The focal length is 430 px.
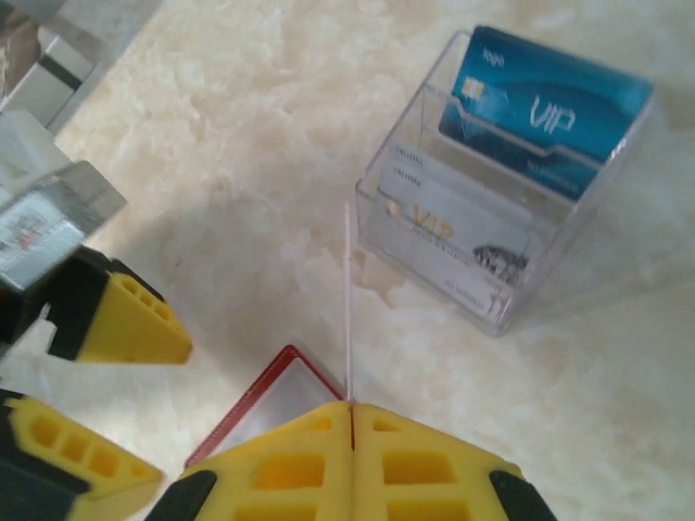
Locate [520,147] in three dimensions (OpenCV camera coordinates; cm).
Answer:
(8.6, -5.9, 21.2)

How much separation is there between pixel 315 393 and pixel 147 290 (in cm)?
11.7

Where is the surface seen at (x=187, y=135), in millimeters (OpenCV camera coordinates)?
(-135, -110, 358)

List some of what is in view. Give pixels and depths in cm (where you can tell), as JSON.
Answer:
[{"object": "thin pale plastic card", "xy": [348, 294]}, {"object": "clear plastic box", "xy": [494, 309]}, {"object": "silver-grey card", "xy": [456, 232], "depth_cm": 22.0}, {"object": "blue card", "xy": [543, 109], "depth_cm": 20.1}]

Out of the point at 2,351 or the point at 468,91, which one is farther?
the point at 468,91

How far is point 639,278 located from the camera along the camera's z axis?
0.219 meters

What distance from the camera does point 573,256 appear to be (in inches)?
9.13

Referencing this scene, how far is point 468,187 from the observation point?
20.7 cm

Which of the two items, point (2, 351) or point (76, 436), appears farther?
point (2, 351)

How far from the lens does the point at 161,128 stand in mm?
371

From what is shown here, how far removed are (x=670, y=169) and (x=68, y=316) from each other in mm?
337

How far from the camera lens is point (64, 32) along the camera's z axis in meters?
0.471

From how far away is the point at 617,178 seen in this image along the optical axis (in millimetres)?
236

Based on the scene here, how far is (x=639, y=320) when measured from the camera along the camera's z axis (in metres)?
0.213

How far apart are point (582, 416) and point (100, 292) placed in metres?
0.258

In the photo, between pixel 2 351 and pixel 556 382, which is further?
pixel 556 382

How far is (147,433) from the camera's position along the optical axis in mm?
286

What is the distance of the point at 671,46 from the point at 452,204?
17.1 cm
